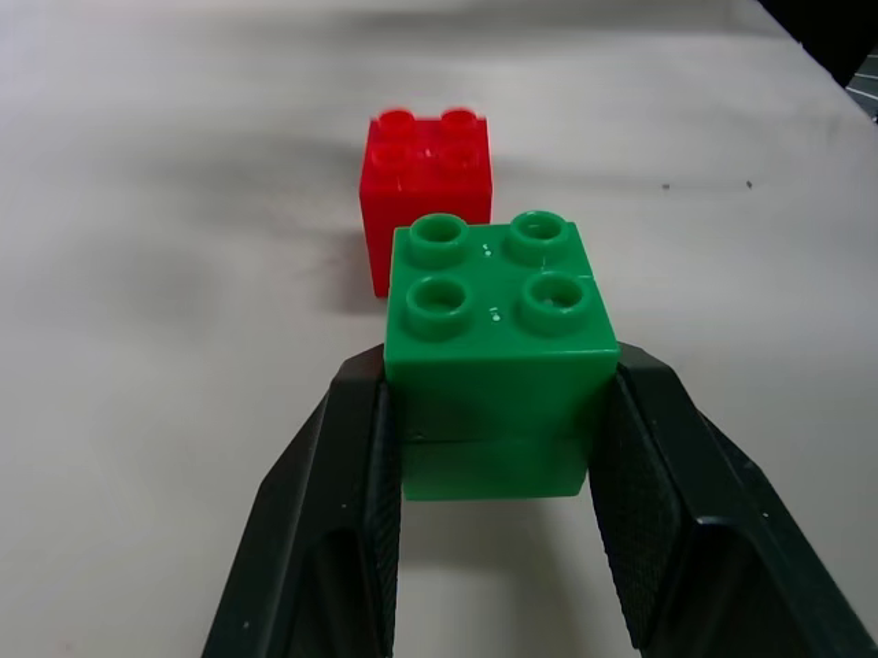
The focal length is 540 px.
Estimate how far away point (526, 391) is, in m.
0.077
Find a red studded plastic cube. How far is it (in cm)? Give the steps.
Location: (425, 165)
Edges: (361, 205), (491, 194)
Apparent span = sqrt((491 - 361)^2 + (205 - 194)^2) = 130 px
Real span ≈ 2.9 cm
Depth = focal length * real span / apparent span = 540 * 2.9 / 130 = 12.0 cm
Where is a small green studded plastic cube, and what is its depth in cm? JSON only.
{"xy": [501, 348], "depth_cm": 7.4}
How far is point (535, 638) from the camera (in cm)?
8.4
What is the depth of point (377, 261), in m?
0.135
